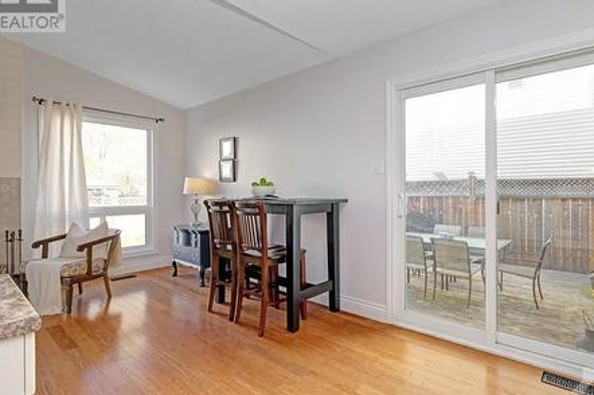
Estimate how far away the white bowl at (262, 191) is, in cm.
366.8
